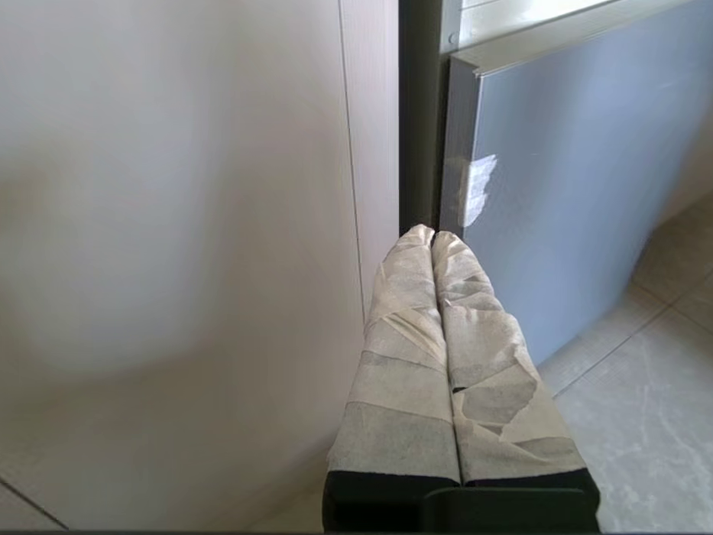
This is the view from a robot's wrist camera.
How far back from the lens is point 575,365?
115.7 cm
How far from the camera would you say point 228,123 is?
46.2 cm
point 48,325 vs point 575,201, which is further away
point 575,201
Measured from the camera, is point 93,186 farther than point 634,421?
no
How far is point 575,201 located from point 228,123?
54.2 cm
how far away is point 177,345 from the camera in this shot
58.3 cm
